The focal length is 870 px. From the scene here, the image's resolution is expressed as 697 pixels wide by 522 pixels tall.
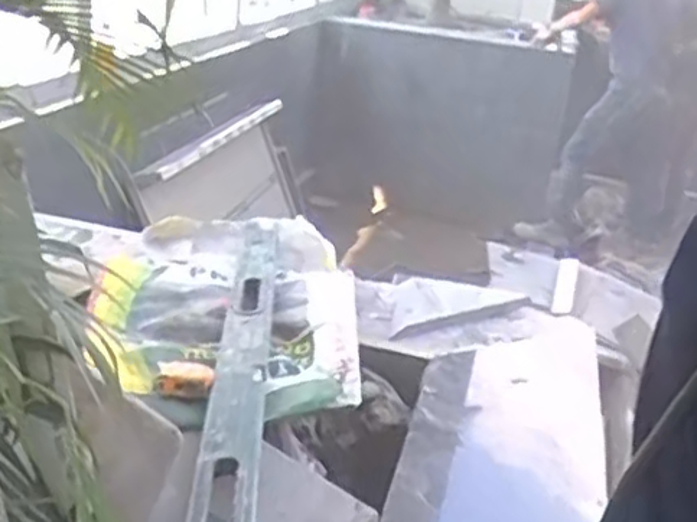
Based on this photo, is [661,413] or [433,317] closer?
[661,413]

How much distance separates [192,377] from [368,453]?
0.226 m

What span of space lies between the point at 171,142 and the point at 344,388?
175.7 centimetres

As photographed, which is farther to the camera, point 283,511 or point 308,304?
point 308,304

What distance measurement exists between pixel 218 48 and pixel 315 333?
1943 millimetres

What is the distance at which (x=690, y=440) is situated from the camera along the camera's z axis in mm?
279

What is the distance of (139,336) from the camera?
3.516 ft

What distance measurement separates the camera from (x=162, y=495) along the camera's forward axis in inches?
31.97

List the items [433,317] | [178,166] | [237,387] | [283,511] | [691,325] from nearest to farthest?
[691,325] → [283,511] → [237,387] → [433,317] → [178,166]

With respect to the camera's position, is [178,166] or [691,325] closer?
[691,325]

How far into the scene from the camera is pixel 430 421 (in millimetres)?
1003

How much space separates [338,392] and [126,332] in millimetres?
299

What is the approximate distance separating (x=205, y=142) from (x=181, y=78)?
0.210m

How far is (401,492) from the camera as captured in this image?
2.898 ft

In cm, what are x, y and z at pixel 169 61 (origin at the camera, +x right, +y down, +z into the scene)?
(-52.9, -59.1, 255.0)

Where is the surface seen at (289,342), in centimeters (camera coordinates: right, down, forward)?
(-7.5, 10.3, 109.8)

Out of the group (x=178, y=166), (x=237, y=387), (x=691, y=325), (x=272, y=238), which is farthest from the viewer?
(x=178, y=166)

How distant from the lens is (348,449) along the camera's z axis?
1.024 m

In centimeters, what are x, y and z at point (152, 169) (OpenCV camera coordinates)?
(-56.5, -26.3, 248.0)

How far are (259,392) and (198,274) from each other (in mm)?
359

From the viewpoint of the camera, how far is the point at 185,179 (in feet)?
8.814

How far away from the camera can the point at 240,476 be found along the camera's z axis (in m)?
0.799

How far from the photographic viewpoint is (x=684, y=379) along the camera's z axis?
0.282m
